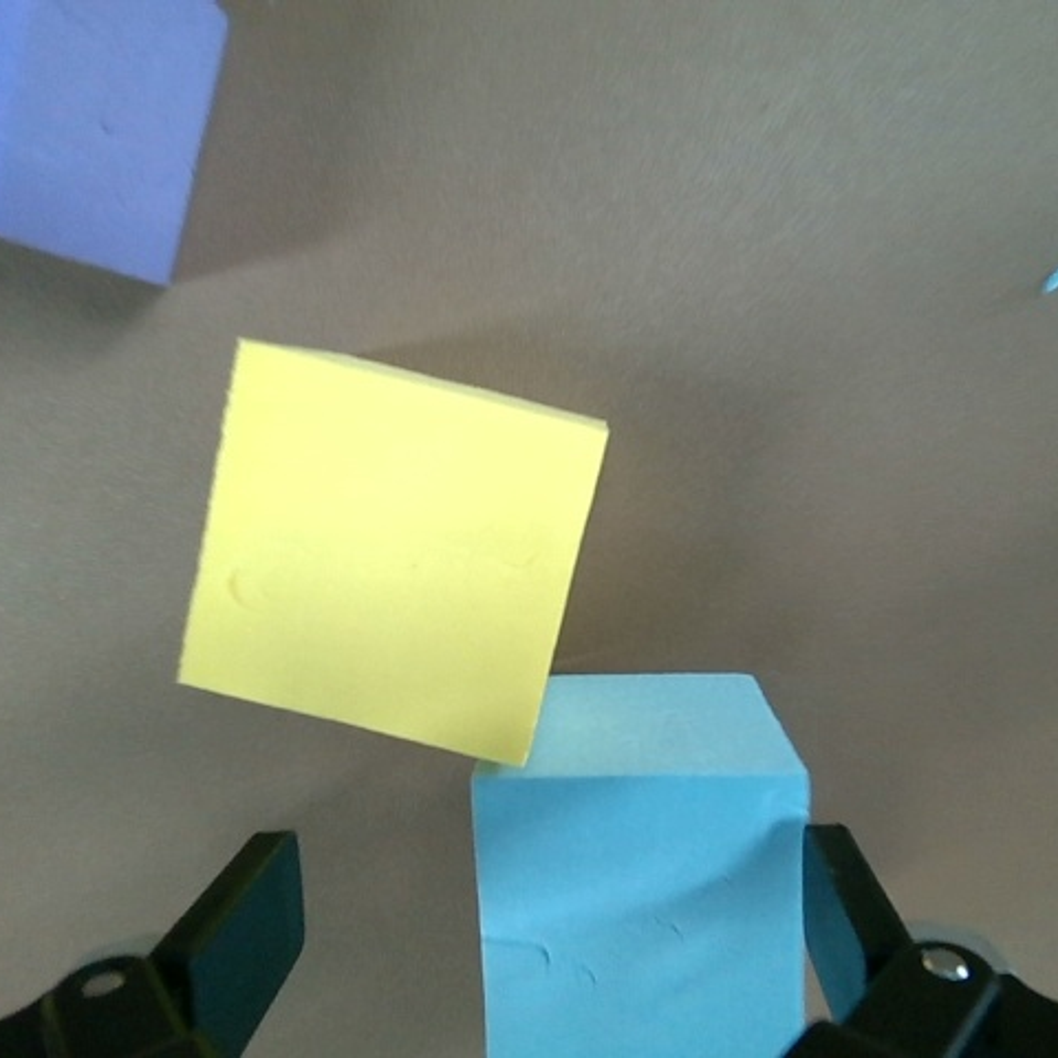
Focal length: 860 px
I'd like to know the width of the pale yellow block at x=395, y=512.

6.0 cm

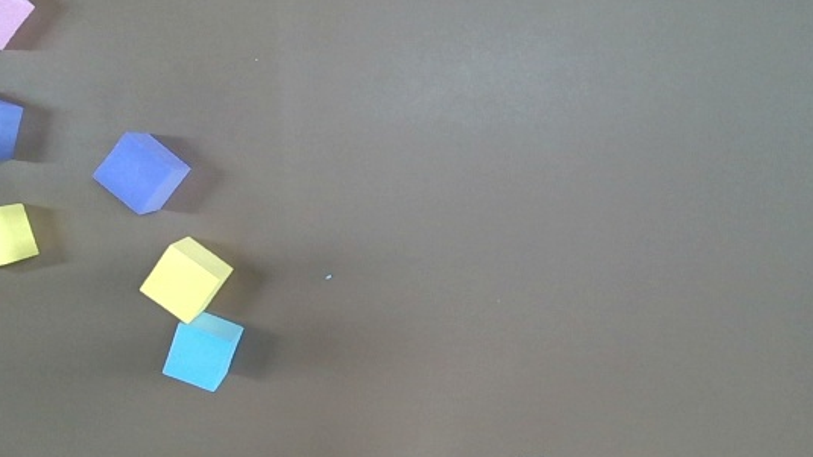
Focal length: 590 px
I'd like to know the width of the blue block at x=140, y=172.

7.1 cm

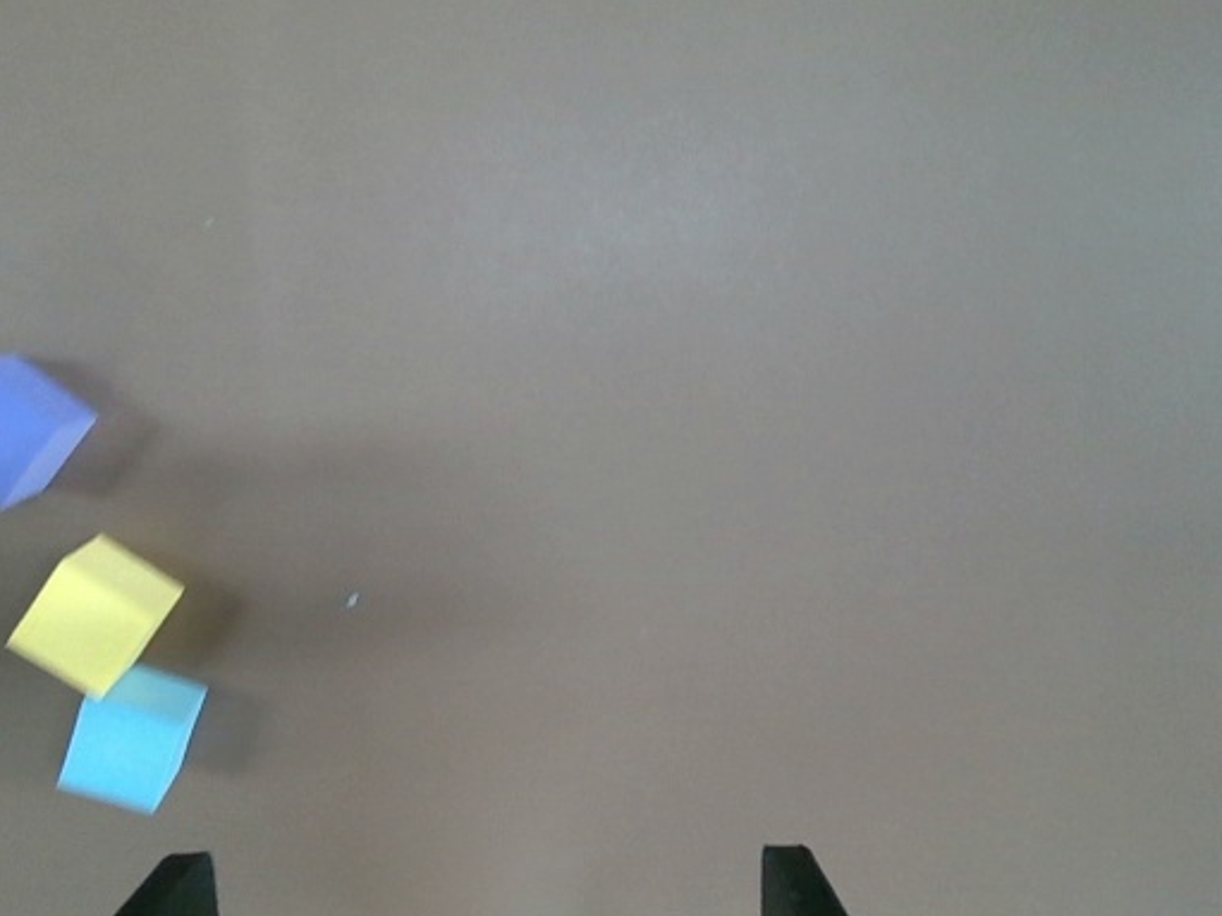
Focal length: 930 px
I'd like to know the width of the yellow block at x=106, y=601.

6.6 cm

